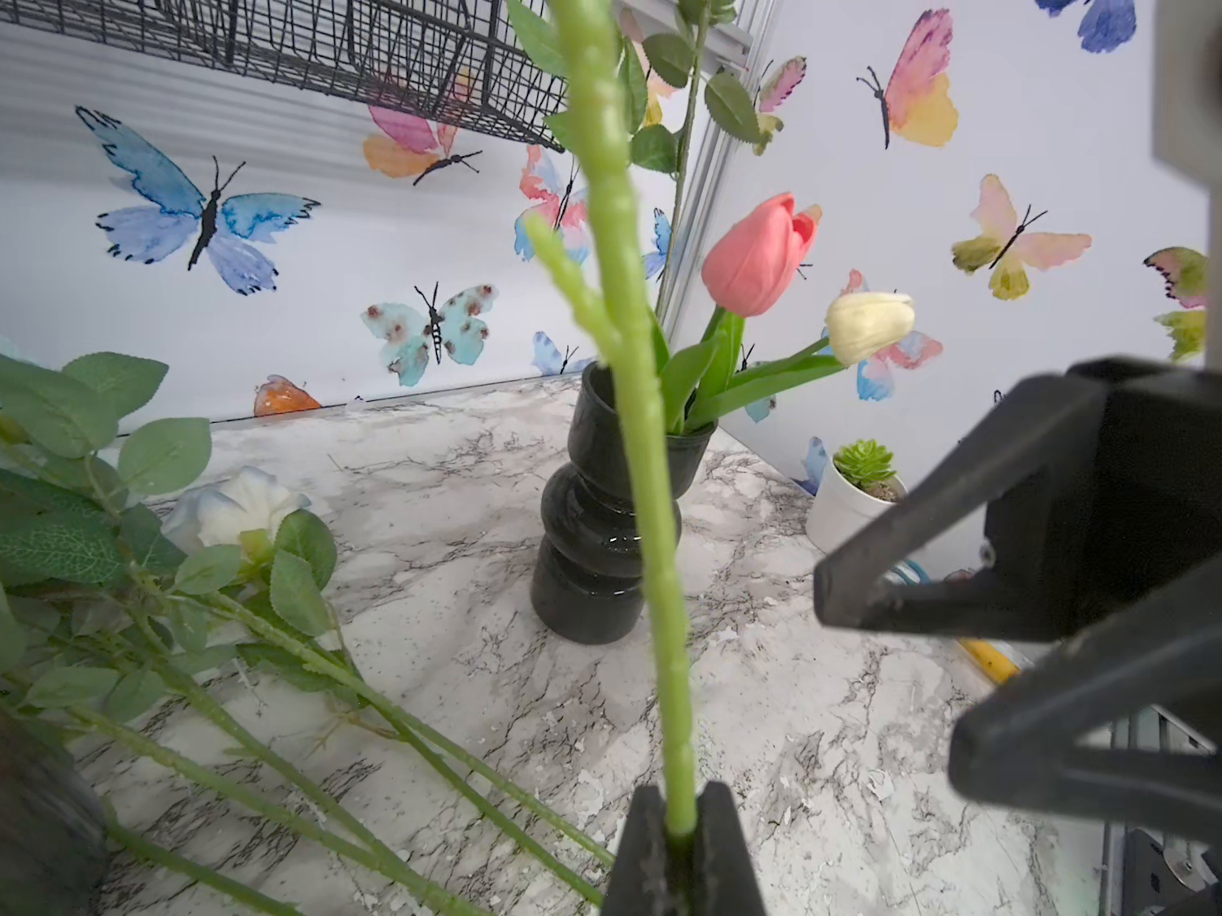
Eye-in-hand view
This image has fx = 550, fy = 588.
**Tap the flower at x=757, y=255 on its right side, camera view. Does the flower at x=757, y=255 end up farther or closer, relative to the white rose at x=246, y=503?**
Closer.

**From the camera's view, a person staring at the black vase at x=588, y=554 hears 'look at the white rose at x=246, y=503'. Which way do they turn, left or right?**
Left.

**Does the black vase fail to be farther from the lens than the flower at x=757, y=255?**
No.

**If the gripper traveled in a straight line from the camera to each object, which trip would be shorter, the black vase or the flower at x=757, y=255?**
The flower.

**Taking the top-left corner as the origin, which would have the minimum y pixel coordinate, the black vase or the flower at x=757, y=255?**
The flower.

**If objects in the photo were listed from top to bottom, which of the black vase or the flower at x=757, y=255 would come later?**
The black vase.

